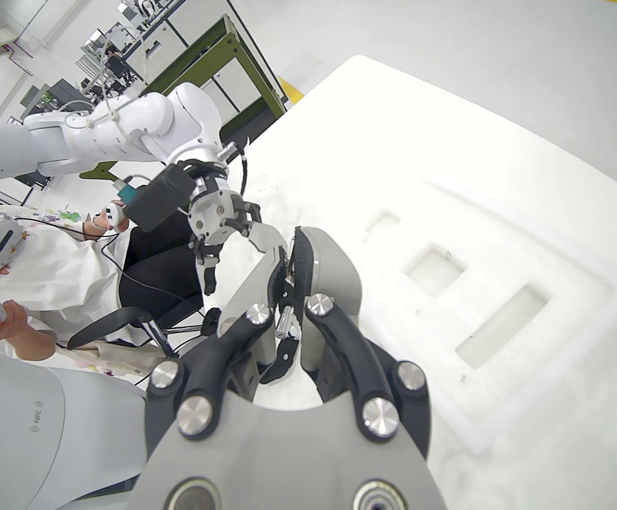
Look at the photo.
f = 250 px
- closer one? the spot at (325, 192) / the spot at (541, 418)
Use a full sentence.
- In this photo, of the spot at (325, 192) and the spot at (541, 418), the one closer to the camera is the spot at (541, 418).
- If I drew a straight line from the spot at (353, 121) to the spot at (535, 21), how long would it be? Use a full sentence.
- The real-world distance between the spot at (353, 121) and the spot at (535, 21) is approximately 1493 mm.
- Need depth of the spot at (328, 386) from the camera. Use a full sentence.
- The depth of the spot at (328, 386) is 84 mm.
